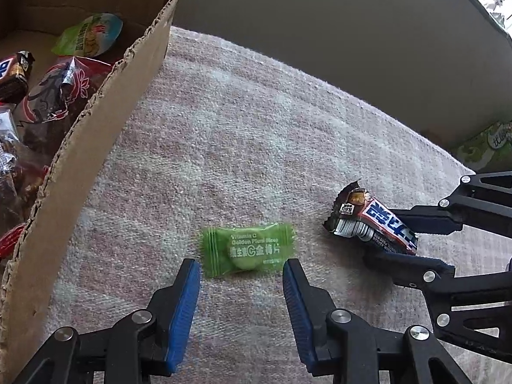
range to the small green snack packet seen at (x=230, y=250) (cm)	13
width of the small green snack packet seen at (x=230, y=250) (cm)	2
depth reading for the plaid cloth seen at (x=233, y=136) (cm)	16
